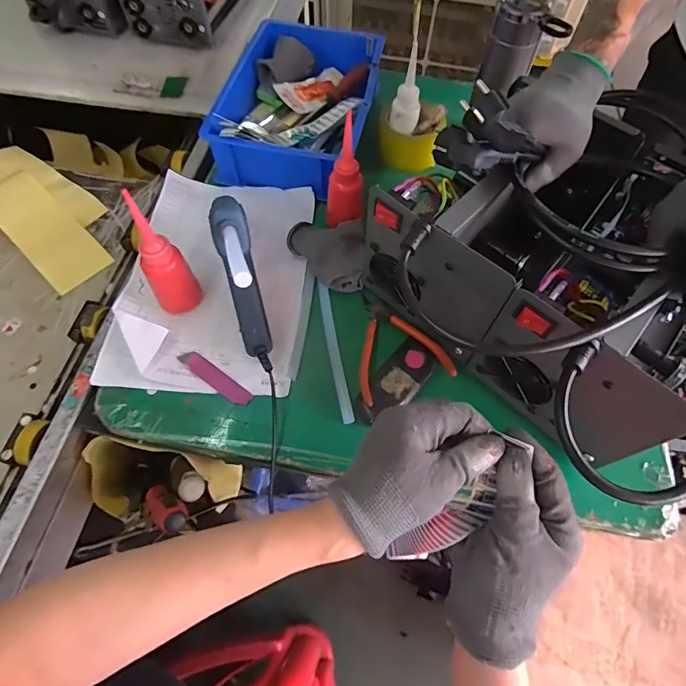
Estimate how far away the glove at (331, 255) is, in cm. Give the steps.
Edge pixels: (287, 246), (365, 246)
Physical span across the line of sight ≈ 9.7 cm
Span in the image = 365 - 287 = 78 px
Focal length ≈ 430 px
Depth = focal length * physical span / span in the image = 430 * 9.7 / 78 = 53.5 cm
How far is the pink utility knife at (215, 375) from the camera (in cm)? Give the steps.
Edge pixels: (183, 353), (248, 403)
Physical span across the line of sight ≈ 8.8 cm
Span in the image = sqrt((248 - 183)^2 + (403 - 353)^2) = 82 px
Depth = focal length * physical span / span in the image = 430 * 8.8 / 82 = 46.1 cm
